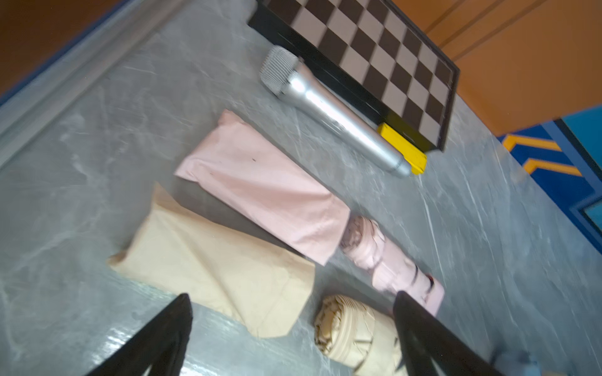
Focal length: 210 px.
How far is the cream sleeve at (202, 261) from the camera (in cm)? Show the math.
Real size ≈ 16.3 cm
Opposite edges: (138, 229), (301, 311)
Size in the image = √((301 − 138)² + (311 − 229)²) = 182 px
Depth = focal length × real size ÷ size in the image = 210 × 16.3 ÷ 182 = 18.8 cm
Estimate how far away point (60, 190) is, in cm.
18.1
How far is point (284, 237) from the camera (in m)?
0.223
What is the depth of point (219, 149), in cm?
20.8
